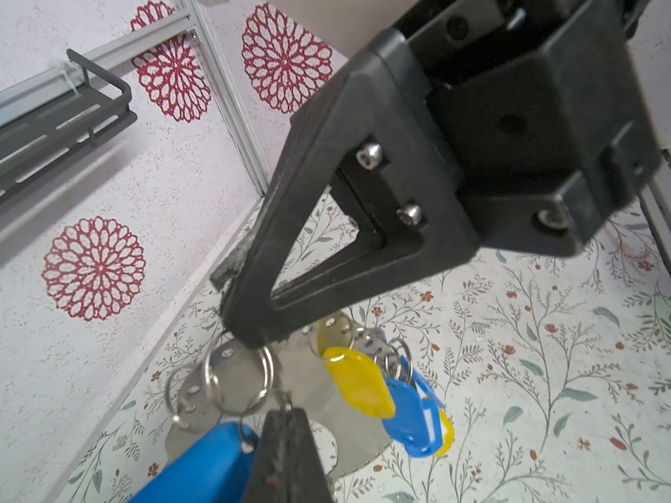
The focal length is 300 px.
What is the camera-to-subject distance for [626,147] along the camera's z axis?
7.7 cm

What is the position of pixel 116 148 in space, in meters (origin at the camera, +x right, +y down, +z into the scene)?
(-0.396, -0.174, 0.483)

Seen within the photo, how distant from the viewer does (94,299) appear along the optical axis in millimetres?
459

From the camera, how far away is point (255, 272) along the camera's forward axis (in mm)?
87

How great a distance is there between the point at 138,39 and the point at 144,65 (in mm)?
43

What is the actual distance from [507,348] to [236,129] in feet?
2.300

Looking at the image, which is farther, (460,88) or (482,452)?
(482,452)

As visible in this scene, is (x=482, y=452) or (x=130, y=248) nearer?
(x=482, y=452)

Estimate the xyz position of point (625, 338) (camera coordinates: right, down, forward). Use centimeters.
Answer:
(31.2, 9.0, 39.1)

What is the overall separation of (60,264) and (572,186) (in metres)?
0.594

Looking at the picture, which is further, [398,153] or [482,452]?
[482,452]

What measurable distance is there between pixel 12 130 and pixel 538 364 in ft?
2.304

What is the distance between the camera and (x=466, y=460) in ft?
1.098

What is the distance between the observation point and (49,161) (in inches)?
12.96

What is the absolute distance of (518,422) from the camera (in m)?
0.351

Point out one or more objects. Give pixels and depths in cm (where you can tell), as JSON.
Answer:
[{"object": "blue tag", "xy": [411, 420]}, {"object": "yellow tag", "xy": [360, 387]}, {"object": "blue key", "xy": [197, 476], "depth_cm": 7.4}]

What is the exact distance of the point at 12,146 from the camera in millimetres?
315

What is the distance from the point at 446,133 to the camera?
0.302ft
